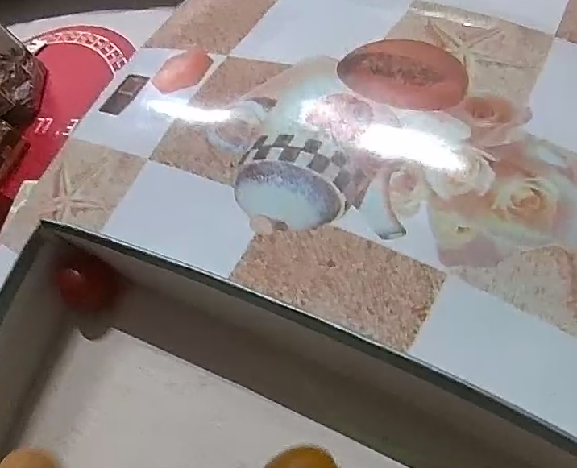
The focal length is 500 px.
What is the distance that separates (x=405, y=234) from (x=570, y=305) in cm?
5.6

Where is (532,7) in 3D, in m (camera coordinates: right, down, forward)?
(0.107, -0.112, 0.193)

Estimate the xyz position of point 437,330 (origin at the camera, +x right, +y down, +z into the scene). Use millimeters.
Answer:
(44, 27, 139)

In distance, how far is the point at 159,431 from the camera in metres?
0.146

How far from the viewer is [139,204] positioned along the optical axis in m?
0.197

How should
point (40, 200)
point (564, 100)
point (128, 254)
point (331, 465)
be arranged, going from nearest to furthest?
point (331, 465)
point (128, 254)
point (564, 100)
point (40, 200)

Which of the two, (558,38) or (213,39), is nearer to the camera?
(558,38)

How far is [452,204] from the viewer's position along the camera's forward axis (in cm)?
15.7

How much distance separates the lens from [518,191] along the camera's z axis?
152mm

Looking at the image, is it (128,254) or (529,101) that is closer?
(128,254)

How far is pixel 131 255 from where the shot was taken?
142 millimetres

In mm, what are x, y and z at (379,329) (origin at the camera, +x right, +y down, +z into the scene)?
(27, 28, 145)

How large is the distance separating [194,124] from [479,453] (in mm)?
167

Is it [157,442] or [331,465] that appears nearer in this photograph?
[331,465]

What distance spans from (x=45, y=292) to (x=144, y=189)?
0.192ft

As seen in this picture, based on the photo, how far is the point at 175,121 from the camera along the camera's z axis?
21.3cm

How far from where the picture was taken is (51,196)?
219 millimetres

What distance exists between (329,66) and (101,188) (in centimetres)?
10.9

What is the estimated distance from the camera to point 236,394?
145 mm

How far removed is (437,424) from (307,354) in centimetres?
4.1

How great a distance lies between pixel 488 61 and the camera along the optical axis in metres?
0.182

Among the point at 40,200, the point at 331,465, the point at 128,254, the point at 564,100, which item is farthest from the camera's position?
the point at 40,200

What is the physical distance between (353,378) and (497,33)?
159mm
